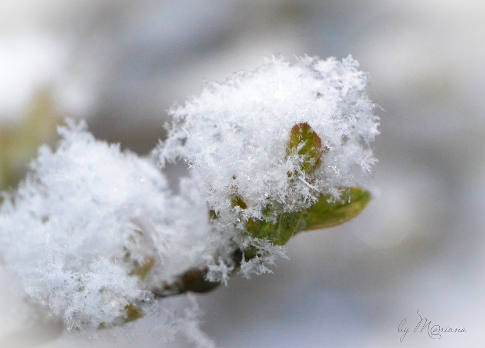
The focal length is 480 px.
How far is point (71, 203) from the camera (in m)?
0.079
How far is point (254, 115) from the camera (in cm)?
6.2
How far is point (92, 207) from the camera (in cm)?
7.8
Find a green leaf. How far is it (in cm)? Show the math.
Position in the image: (335, 210)
Edges: (299, 226), (370, 194)
Size in the image = sqrt((370 - 299)^2 + (226 - 194)^2) = 78 px
True size ≈ 1.1 cm
Depth = focal length * true size / size in the image = 480 * 1.1 / 78 = 6.8 cm
